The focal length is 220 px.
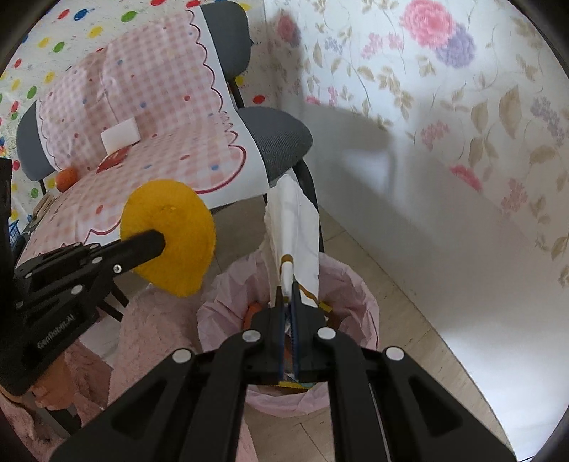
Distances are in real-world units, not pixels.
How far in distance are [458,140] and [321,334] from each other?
0.397m

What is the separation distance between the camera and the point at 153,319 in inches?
11.70

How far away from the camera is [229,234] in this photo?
2.752 ft

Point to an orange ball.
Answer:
(67, 179)

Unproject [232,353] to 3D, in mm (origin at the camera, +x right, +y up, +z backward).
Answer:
(-18, -39, -67)

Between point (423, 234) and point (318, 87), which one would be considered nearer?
point (423, 234)

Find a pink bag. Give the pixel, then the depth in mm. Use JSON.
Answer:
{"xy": [355, 284], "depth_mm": 327}

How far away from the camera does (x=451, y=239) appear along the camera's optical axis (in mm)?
362

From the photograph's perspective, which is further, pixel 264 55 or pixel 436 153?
pixel 264 55

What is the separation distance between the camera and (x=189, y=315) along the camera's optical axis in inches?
13.45

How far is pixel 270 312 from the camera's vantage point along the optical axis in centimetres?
9.3

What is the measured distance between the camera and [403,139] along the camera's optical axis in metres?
0.373

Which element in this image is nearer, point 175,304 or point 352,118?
point 175,304

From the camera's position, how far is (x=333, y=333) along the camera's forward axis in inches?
3.05

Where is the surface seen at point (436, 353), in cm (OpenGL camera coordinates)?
(44.1, -32.8, -45.7)

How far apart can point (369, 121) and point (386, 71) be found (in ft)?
0.456

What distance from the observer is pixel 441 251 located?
39.9 cm

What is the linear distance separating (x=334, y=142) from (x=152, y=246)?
0.608 metres

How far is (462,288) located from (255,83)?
934mm
